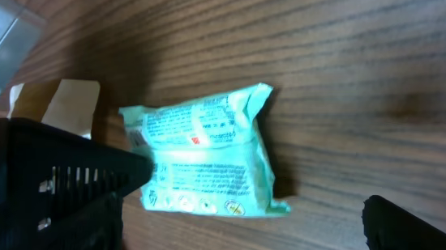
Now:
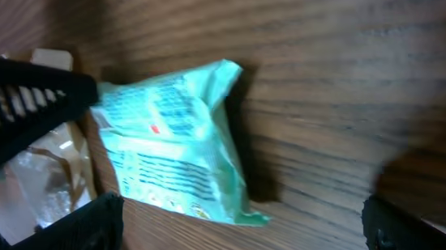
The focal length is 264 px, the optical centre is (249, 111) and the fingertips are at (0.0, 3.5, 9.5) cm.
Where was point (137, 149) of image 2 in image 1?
[173, 160]
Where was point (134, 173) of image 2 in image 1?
[167, 183]
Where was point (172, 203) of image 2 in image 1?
[206, 204]
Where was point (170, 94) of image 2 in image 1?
[215, 110]
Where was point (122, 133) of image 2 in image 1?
[157, 148]
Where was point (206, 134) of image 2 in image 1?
[246, 139]
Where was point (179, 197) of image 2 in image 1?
[214, 198]
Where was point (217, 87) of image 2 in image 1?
[256, 104]
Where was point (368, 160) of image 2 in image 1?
[367, 153]
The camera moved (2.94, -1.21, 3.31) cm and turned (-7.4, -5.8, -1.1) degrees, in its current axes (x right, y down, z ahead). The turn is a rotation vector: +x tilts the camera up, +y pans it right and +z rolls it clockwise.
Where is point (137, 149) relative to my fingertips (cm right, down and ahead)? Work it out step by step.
Same point in image 1: (173, 160)
Lens distortion: small
Corrected for the turn = (173, 160) rotated by (7.4, 5.8, 1.1) degrees = (202, 123)
Parallax in x = 202 - 137 = 65 px
Pixels from centre = 202 - 249 = -47 px
Depth = (focal length * move right - pixels from centre * move ahead) / parallax = (264 * 2.94 - (-47) * 3.31) / 65 = (776.16 - (-155.57)) / 65 = 931.73 / 65 = 14.3 cm
Right of the camera = (x - centre x) * depth / focal length = (137 - 249) * 14.3 / 264 = -6.1 cm
Down from the camera = (y - centre y) * depth / focal length = (149 - 111) * 14.3 / 264 = 2.1 cm
Offset = (right, down, depth) - fingertips = (-6.1, 2.1, 14.3) - (0.0, 3.5, 9.5) = (-6.1, -1.4, 4.8) cm
Would closing now pinch that exact spot? no
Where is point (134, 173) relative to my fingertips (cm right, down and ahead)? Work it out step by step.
Same point in image 1: (167, 183)
Lens distortion: small
Corrected for the turn = (167, 183) rotated by (7.4, 5.8, 1.1) degrees = (196, 145)
Parallax in x = 196 - 134 = 62 px
Pixels from centre = 196 - 249 = -53 px
Depth = (focal length * move right - pixels from centre * move ahead) / parallax = (264 * 2.94 - (-53) * 3.31) / 62 = (776.16 - (-175.43)) / 62 = 951.59 / 62 = 15.3 cm
Right of the camera = (x - centre x) * depth / focal length = (134 - 249) * 15.3 / 264 = -6.7 cm
Down from the camera = (y - centre y) * depth / focal length = (173 - 111) * 15.3 / 264 = 3.6 cm
Offset = (right, down, depth) - fingertips = (-6.7, 3.6, 15.3) - (0.0, 3.5, 9.5) = (-6.7, 0.1, 5.8) cm
Would closing now pinch that exact spot? no
